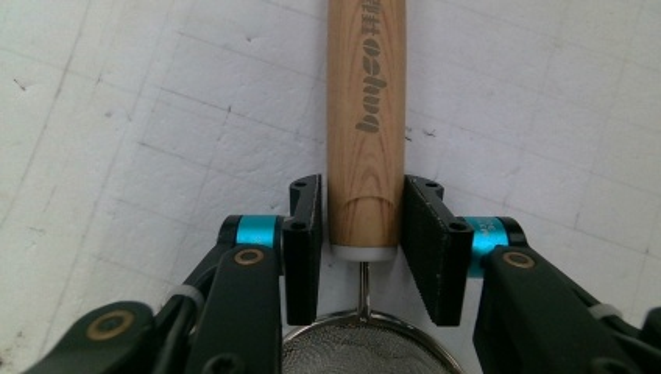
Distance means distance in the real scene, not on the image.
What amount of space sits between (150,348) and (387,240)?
0.177 feet

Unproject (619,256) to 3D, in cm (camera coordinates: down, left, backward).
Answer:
(2.3, -9.5, -10.9)

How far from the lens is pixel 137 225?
10.9 centimetres

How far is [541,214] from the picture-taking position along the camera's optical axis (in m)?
0.110

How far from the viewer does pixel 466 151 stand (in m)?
0.111

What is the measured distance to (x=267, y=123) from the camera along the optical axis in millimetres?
111

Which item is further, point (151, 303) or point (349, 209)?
point (151, 303)

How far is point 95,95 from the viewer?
0.365ft

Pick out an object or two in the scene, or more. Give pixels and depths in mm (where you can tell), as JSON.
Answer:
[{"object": "mesh bowl", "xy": [367, 354]}, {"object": "handle", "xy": [367, 117], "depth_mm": 82}]

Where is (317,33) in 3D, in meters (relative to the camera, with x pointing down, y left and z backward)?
(-0.051, 0.004, -0.112)

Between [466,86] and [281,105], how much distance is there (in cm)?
6.2

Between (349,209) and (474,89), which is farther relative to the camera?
(474,89)

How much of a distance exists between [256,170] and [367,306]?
54 millimetres

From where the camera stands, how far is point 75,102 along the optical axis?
4.37 inches

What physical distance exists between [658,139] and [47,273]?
0.205 meters

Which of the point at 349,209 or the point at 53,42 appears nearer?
the point at 349,209

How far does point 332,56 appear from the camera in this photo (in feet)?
0.285

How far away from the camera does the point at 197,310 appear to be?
0.205 ft
